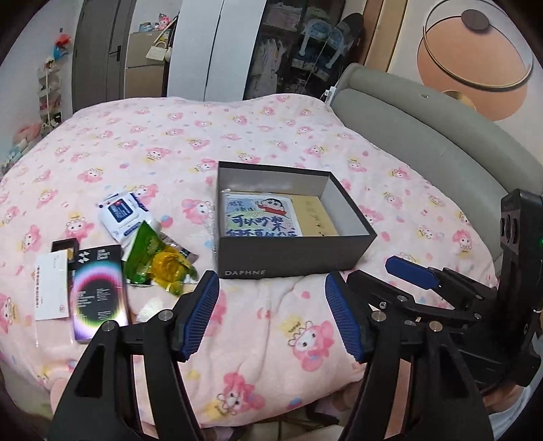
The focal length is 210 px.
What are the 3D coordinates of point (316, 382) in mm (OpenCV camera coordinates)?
(69, 235, 237)

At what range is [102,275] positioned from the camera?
0.262 meters

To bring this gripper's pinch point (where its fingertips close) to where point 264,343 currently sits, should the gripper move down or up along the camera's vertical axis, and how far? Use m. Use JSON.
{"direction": "down", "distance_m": 0.146}

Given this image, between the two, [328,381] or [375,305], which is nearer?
[375,305]

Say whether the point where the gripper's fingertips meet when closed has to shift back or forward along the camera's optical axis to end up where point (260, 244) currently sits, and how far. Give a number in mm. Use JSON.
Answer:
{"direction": "forward", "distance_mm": 179}

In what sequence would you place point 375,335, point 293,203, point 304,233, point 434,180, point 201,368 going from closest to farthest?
point 375,335
point 201,368
point 304,233
point 293,203
point 434,180

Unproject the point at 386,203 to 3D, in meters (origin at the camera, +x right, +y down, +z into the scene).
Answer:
(0.363, -0.060, 0.575)

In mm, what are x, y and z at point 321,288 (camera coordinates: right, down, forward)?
(98, 123, 372)

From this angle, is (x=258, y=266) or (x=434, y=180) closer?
(x=258, y=266)

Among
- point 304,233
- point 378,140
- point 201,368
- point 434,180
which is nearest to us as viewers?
point 201,368

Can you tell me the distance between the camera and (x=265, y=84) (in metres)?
1.764

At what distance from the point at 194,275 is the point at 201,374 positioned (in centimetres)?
16.7

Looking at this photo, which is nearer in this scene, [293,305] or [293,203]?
[293,305]

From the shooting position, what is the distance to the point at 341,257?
0.384m

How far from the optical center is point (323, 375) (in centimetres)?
24.4

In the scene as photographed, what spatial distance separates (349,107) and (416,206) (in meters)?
0.941

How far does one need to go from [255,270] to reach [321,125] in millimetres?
867

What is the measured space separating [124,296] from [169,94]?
6.597 ft

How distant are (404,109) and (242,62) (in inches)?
58.77

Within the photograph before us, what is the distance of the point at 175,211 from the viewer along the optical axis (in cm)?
42.9

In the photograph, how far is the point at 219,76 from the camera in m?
1.580

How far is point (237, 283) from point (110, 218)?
1.002 ft

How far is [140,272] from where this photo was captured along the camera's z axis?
304 mm

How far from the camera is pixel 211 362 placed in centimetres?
24.2

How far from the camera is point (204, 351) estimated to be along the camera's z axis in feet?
0.820

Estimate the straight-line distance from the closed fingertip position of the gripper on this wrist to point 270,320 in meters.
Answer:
0.212

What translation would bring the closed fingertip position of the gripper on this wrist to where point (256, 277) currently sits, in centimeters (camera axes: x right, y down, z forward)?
(-2.5, 6.6, 24.1)
